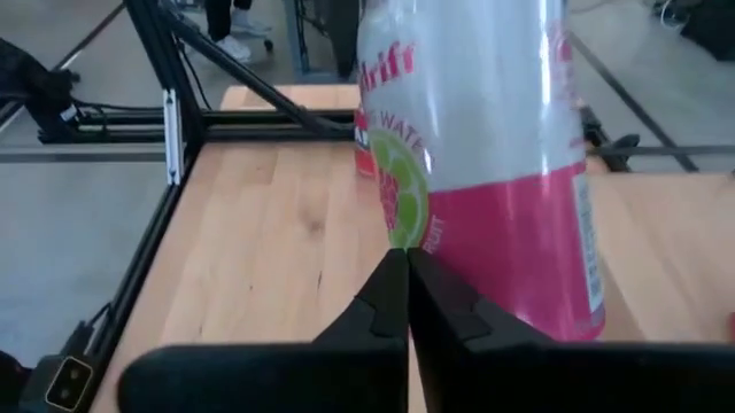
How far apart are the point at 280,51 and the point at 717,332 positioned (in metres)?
2.508

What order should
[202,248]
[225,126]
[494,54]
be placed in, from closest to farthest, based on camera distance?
[494,54]
[202,248]
[225,126]

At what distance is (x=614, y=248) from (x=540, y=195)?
0.314m

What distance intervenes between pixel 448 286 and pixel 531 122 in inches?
1.96

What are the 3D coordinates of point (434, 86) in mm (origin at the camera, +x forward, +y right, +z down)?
(101, 18, -32)

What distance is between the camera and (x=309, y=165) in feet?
2.104

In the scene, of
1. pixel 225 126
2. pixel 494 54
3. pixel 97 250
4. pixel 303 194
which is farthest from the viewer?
pixel 97 250

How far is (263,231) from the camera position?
544 millimetres

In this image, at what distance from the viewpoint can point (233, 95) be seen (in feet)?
2.543

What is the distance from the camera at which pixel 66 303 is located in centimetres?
127.9

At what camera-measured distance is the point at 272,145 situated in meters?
0.677

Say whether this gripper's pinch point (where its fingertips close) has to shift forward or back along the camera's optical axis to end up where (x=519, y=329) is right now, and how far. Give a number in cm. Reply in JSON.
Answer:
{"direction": "back", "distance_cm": 4.6}

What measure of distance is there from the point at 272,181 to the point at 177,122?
186mm

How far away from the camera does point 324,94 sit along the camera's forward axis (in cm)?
78.4

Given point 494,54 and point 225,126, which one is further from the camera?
point 225,126

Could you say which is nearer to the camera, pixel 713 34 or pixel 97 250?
pixel 97 250

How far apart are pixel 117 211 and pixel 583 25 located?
332.8 cm

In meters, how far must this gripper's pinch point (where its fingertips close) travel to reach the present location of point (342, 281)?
0.390

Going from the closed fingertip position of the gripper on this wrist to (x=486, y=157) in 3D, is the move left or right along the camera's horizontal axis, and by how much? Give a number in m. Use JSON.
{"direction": "right", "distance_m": 0.021}

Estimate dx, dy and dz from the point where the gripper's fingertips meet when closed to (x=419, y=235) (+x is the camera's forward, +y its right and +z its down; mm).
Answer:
(1, 5, -10)

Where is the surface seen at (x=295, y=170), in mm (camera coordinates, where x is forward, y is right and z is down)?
(632, -121, -62)

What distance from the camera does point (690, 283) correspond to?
323mm

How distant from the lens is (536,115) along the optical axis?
0.098 meters

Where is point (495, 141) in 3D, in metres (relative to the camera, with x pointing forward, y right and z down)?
(0.098, 0.034, -0.017)

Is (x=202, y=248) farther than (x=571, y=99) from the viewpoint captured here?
Yes

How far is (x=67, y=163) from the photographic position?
6.046 ft

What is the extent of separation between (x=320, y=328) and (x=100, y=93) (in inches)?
103.63
